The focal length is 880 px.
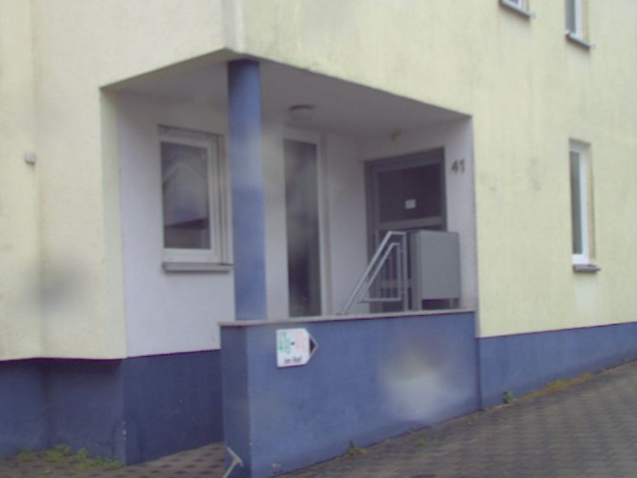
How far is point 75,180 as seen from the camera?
760cm

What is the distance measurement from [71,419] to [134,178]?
7.25 feet

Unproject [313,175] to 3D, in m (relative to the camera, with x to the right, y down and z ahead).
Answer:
(-0.06, -0.69, 9.97)

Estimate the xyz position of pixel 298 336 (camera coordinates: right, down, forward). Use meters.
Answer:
(-0.16, 0.75, 6.96)

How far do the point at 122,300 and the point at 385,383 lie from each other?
2413 mm

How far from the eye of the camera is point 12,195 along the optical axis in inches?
309

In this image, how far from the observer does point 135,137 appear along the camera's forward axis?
768cm

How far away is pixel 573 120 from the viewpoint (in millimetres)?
11326

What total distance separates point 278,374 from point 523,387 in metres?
4.04

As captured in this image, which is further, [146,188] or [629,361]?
[629,361]

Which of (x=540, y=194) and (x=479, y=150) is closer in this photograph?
(x=479, y=150)

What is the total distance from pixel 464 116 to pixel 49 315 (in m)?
4.58

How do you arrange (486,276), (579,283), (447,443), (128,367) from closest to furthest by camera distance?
(128,367)
(447,443)
(486,276)
(579,283)

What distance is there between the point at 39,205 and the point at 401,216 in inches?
178

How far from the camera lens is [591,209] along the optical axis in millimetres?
11775

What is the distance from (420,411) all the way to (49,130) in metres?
4.22

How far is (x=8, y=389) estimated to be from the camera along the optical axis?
777cm

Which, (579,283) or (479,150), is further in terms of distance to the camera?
(579,283)

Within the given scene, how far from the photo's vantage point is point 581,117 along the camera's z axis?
11.5m

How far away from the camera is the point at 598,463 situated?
671 centimetres

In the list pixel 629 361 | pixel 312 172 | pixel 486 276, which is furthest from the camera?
pixel 629 361

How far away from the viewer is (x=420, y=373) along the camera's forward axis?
27.3ft

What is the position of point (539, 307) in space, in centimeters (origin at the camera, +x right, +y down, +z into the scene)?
(253, 77, 1026)
